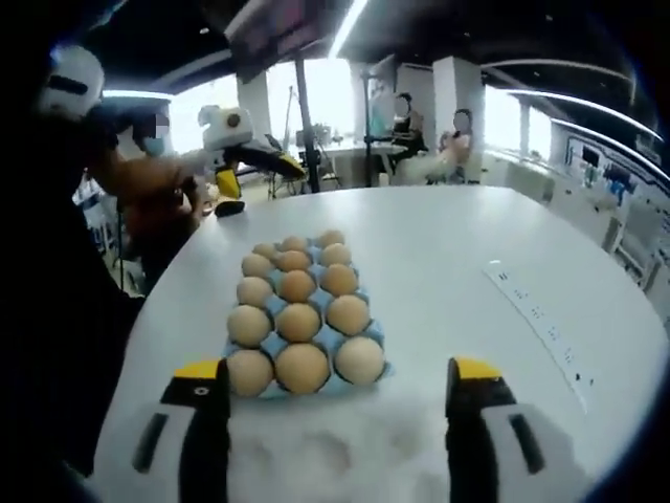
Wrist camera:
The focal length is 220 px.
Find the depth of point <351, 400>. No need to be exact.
Close to 13 centimeters.
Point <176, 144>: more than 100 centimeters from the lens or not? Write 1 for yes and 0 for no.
1
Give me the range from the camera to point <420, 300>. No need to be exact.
Point <420, 300> sits about 26 centimeters away.
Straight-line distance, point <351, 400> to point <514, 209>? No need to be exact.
Estimated: 71 centimeters.
